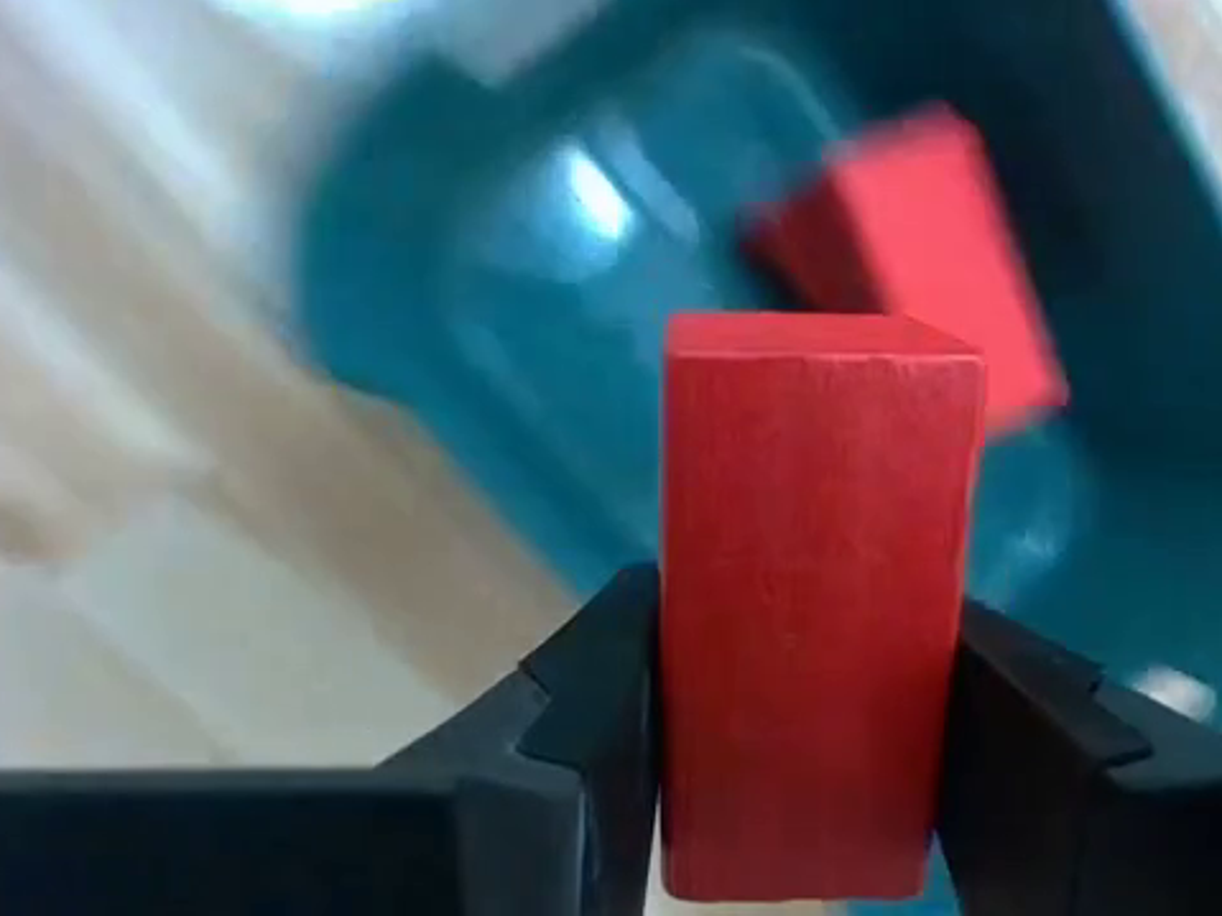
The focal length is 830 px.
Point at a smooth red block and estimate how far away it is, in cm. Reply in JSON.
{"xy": [820, 404], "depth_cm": 7.3}
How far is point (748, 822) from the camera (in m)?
0.085
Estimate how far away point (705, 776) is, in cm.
8.4
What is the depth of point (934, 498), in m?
0.075
